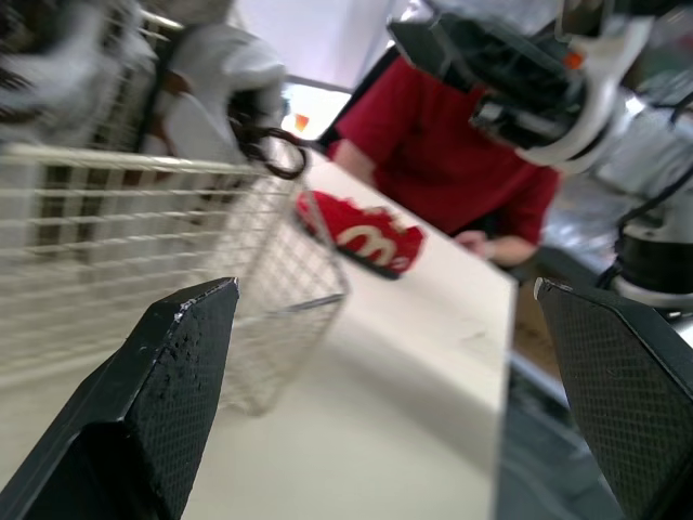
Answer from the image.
From where this photo was taken, how far away is point (672, 268)?
A. 11.6 inches
B. 18.2 inches

A.

Of point (597, 400) and point (75, 328), which has the smaller depth?
A. point (75, 328)
B. point (597, 400)

B.

Camera distance of point (468, 484)?
A. 114.9 inches
B. 11.8 inches
C. 25.2 inches
D. 53.8 inches

B.

